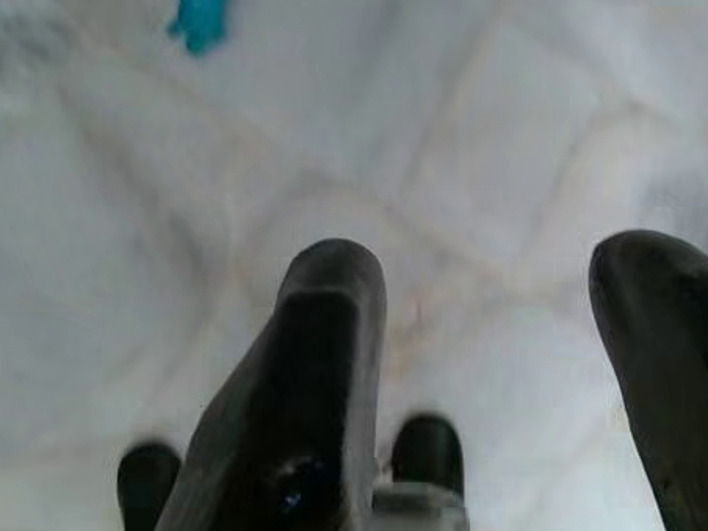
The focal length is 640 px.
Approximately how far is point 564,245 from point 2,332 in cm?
61.1

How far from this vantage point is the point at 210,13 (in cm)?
71.2

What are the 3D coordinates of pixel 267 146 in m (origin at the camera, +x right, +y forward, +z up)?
(-0.094, 0.703, 0.130)

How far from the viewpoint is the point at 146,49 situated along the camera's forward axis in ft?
2.400

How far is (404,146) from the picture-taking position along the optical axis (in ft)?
2.262

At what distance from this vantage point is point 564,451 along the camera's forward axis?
0.633m

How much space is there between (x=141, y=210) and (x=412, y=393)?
0.353 meters

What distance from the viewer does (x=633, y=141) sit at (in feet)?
2.191

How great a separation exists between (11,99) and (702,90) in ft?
2.531

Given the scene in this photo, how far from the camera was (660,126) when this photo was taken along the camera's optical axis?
2.189ft

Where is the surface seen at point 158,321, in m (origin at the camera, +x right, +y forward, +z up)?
(-0.206, 0.690, -0.060)

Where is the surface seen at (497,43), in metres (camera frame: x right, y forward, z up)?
(0.160, 0.695, 0.247)

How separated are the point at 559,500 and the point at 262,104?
52.7 cm

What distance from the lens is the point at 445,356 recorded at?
2.154 feet

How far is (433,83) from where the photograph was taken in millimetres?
695

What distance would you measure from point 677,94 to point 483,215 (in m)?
0.255

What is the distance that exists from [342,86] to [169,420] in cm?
40.3

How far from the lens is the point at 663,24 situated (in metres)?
0.682
